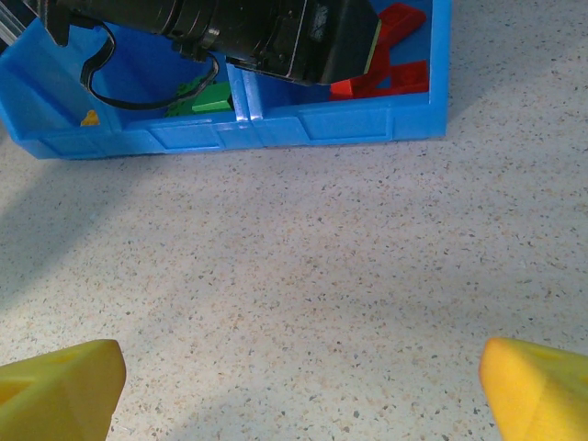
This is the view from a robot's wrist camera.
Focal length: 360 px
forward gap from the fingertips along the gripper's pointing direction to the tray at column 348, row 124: 217 mm
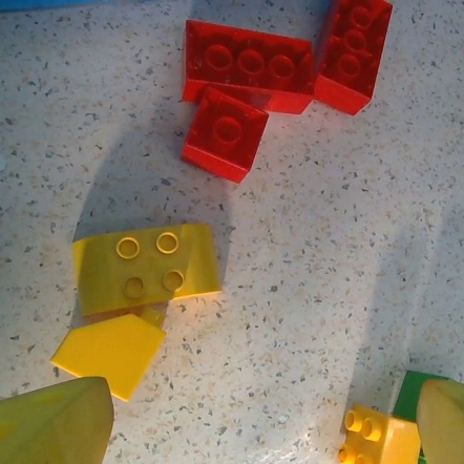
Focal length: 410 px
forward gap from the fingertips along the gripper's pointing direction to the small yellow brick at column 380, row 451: 51 mm
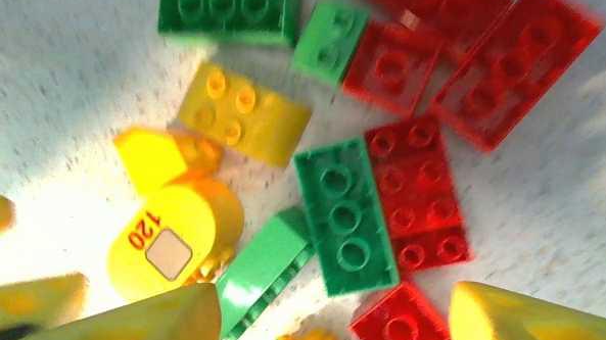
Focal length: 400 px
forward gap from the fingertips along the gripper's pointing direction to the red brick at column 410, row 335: 47 mm
